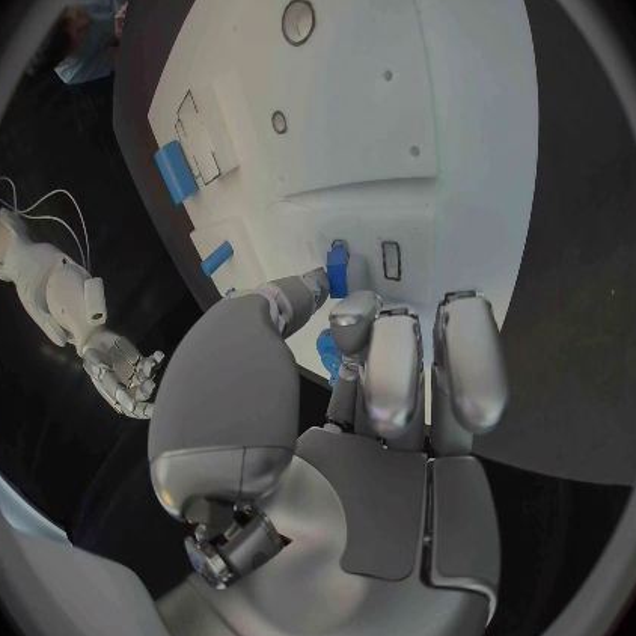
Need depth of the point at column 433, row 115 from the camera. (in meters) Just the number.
0.066
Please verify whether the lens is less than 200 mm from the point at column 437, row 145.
yes
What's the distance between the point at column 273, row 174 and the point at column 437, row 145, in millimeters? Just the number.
111
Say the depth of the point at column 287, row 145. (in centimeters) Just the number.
11.4
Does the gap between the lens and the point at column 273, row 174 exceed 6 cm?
yes
